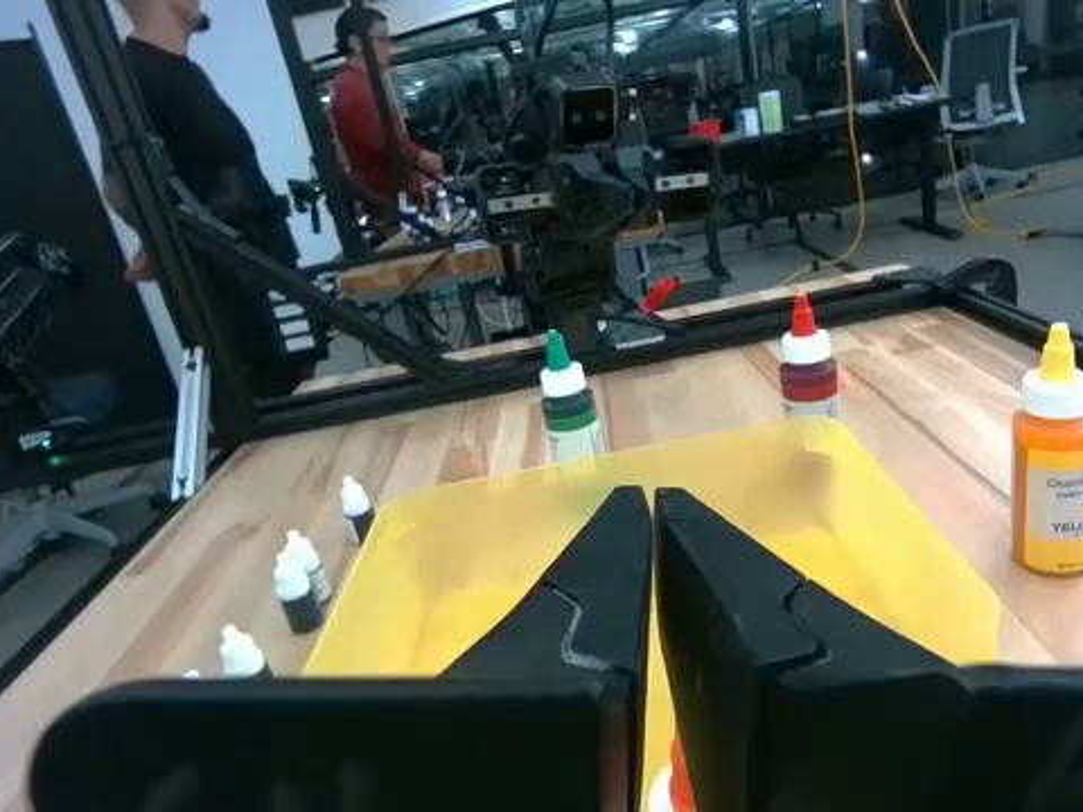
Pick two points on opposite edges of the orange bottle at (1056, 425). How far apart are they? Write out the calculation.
True size ≈ 11.9 cm
Edges: (1052, 574), (1060, 323)
Apparent size = sqrt((1060 - 1052)^2 + (574 - 323)^2) = 251 px
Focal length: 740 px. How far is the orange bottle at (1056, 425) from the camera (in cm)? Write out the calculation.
Distance = focal length * true size / apparent size = 740 * 11.9 / 251 = 35.1 cm
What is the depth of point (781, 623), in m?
0.067
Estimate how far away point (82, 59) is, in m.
0.611
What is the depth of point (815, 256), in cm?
461.4
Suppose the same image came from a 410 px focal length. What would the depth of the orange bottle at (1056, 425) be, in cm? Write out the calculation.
Distance = focal length * true size / apparent size = 410 * 11.9 / 251 = 19.4 cm
